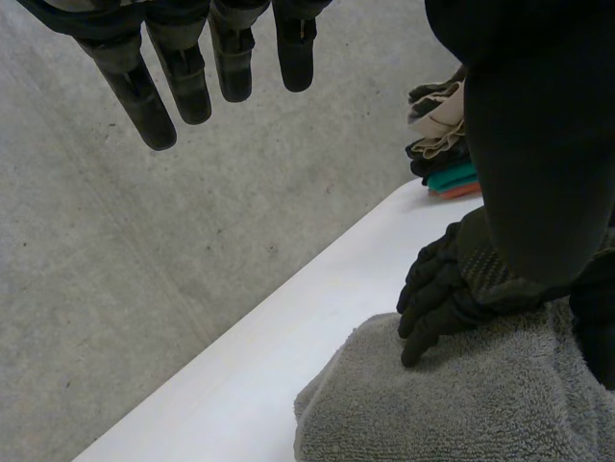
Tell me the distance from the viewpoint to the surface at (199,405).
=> 20.4 inches
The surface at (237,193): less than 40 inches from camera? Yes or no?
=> Yes
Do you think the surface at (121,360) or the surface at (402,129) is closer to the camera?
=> The surface at (121,360)
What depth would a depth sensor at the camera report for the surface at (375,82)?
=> 39.4 inches
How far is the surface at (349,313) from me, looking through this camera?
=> 20.7 inches
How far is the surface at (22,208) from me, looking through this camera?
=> 22.6 inches
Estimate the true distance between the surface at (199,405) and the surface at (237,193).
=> 16.0 inches
